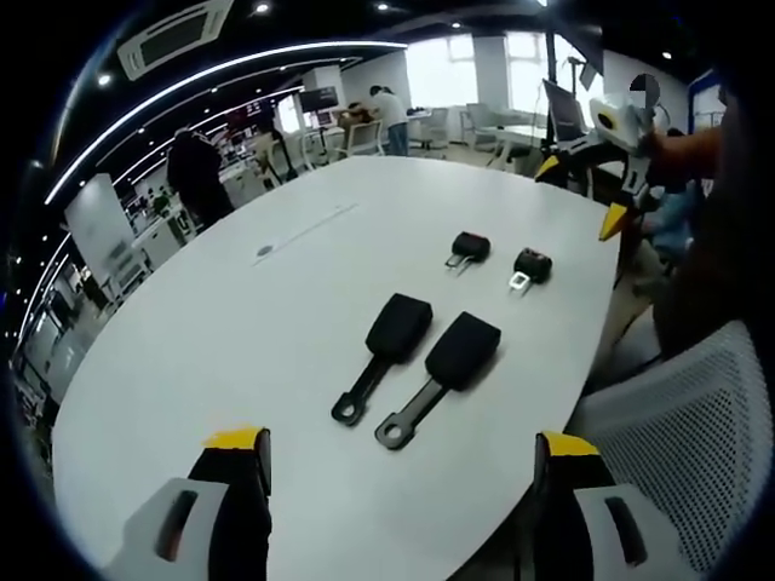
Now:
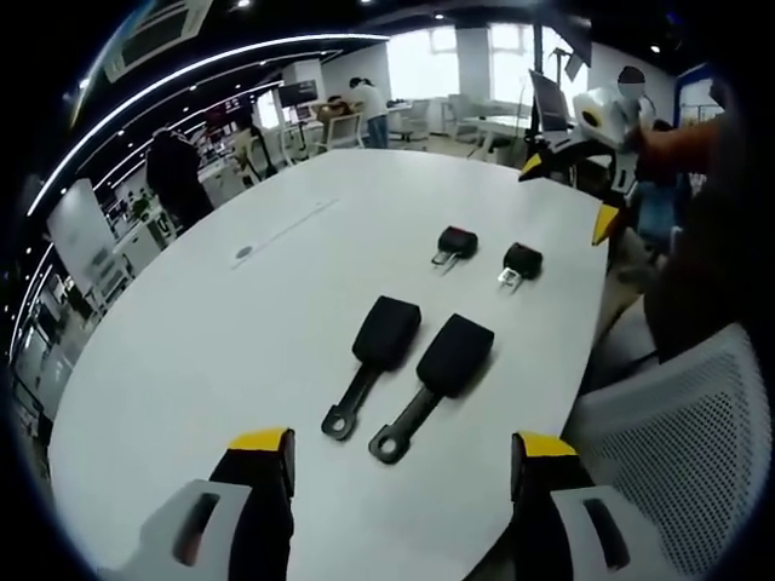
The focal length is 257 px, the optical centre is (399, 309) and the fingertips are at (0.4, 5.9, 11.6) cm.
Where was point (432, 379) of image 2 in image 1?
[440, 372]
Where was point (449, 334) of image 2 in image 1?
[458, 331]
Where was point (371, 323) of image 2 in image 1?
[384, 318]
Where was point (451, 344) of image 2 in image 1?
[459, 340]
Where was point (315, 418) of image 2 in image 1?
[326, 405]
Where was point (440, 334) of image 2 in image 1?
[448, 330]
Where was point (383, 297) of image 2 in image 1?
[397, 294]
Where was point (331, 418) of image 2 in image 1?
[341, 404]
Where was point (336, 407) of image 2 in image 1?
[346, 394]
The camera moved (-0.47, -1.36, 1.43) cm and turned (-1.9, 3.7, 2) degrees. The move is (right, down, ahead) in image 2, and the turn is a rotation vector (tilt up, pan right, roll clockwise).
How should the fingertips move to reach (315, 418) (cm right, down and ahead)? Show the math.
In image 1: (326, 405)
Lens distortion: too large to triangulate
Depth by eye ≈ 22.4 cm
Right of the camera ≈ -8.1 cm
Down from the camera ≈ 10.6 cm
Offset = (right, down, depth) - fingertips = (-8.1, 10.6, 22.4) - (0.4, 5.9, 11.6) = (-8.5, 4.7, 10.8) cm
If I closed now, would that point be between the fingertips? no
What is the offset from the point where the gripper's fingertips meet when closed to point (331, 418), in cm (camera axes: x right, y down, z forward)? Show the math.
In image 1: (341, 404)
Lens distortion: too large to triangulate
Depth by eye ≈ 21.7 cm
Right of the camera ≈ -6.3 cm
Down from the camera ≈ 10.1 cm
Offset = (right, down, depth) - fingertips = (-6.3, 10.1, 21.7) - (0.4, 5.9, 11.6) = (-6.7, 4.2, 10.1) cm
If I closed now, would that point be between the fingertips? no
